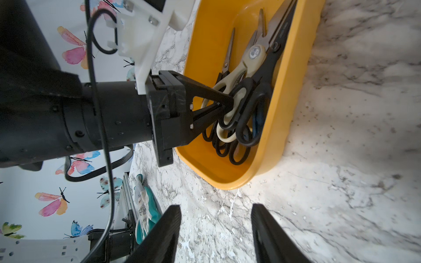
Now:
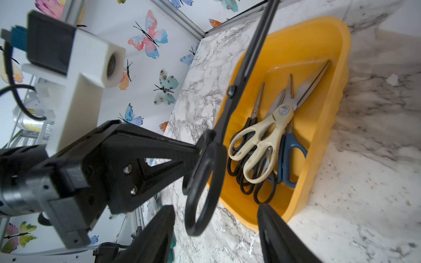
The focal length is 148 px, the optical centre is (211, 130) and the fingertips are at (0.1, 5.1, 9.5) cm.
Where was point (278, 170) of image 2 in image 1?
[252, 123]
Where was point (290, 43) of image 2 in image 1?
out of view
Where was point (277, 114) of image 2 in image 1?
[247, 60]
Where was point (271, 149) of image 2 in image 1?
[243, 102]
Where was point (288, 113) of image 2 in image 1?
[260, 55]
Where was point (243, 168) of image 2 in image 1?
[217, 129]
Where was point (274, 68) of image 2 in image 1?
[244, 9]
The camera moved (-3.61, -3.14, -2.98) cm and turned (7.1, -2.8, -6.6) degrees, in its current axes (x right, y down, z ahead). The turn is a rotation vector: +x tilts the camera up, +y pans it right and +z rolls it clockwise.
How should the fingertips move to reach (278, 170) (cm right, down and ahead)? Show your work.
In image 1: (252, 123)
Lens distortion: small, but non-square pixels can throw off triangulation
Depth: about 21.2 cm
Right of the camera: about 9.6 cm
Down from the camera: about 5.3 cm
Offset = (right, down, depth) - fingertips = (9.6, 5.3, 21.2) - (0.1, 5.1, 9.5) = (9.5, 0.2, 11.7) cm
Between the fingers? no
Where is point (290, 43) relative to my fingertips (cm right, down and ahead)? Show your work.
In image 1: out of view, so can't triangulate
Depth: about 22.0 cm
Right of the camera: about 11.8 cm
Down from the camera: about -12.1 cm
Offset = (right, down, depth) - fingertips = (11.8, -12.1, 22.0) - (0.1, 5.1, 9.5) = (11.7, -17.2, 12.5) cm
Between the fingers? no
